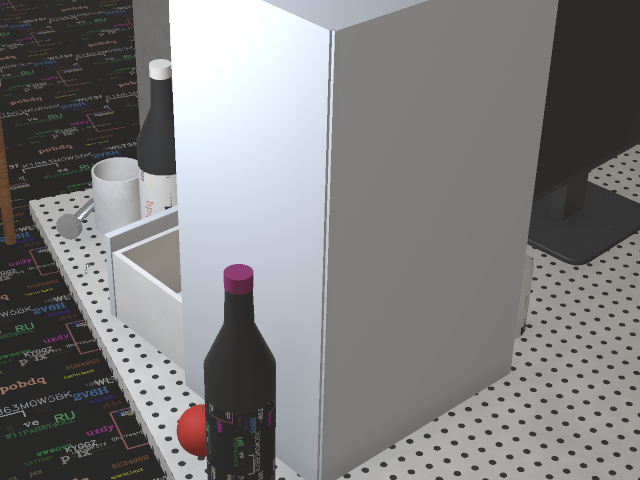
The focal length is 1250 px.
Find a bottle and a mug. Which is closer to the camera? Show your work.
Bottle: pixel (240, 389), depth ≈ 128.7 cm
Mug: pixel (115, 193), depth ≈ 183.3 cm
Comparison: 128.7 < 183.3
Closer to the camera: bottle
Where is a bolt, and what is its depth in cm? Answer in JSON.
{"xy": [73, 222], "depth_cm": 184.6}
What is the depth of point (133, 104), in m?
3.955
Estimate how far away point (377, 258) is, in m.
1.317
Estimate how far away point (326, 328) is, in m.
1.307
